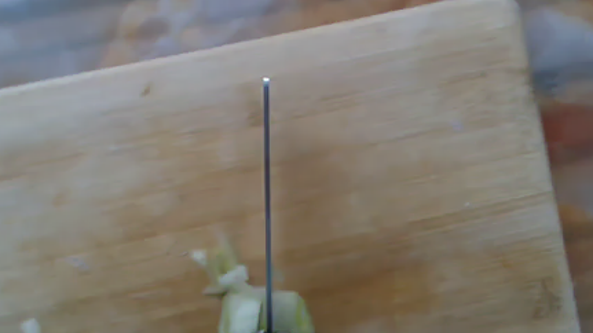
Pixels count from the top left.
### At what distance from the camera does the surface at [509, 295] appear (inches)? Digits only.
11.8

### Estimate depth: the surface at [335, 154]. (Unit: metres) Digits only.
0.286

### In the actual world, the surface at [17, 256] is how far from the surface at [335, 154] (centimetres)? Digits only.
14.9

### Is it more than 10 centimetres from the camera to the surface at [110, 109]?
Yes

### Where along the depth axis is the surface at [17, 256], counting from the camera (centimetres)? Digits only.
27.3

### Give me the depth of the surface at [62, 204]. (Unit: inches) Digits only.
10.8

